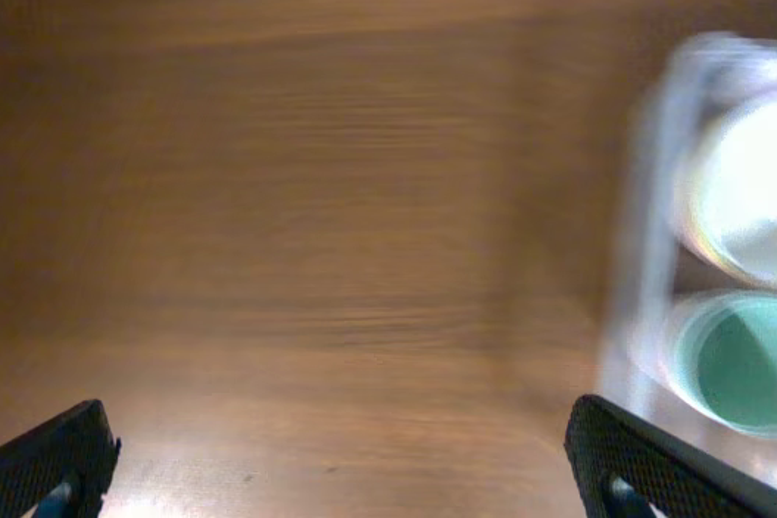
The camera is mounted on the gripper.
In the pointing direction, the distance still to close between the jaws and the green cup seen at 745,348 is 16 centimeters.
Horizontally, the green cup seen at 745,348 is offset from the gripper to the right.
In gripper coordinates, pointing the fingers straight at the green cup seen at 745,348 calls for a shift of 24 centimeters right and 11 centimeters down.
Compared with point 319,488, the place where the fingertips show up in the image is higher.
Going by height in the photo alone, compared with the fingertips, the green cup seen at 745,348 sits higher.
